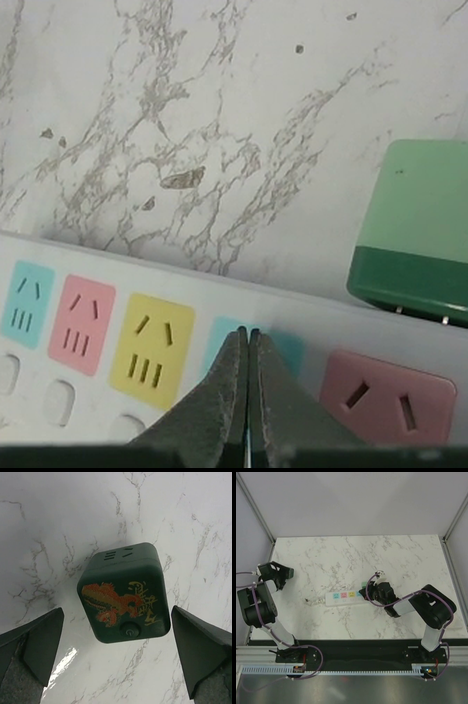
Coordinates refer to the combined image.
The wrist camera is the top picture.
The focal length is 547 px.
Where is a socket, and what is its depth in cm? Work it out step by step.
Position in the image: (389, 403)
Endpoints: (322, 386), (451, 422)
Span in the image = sqrt((451 - 322)^2 + (422 - 386)^2) = 134 px
Real span ≈ 3.3 cm
Distance from the camera = focal length * real span / span in the image = 547 * 3.3 / 134 = 13.5 cm
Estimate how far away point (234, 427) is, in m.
0.086
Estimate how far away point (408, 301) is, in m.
0.134
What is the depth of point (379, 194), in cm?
14.6
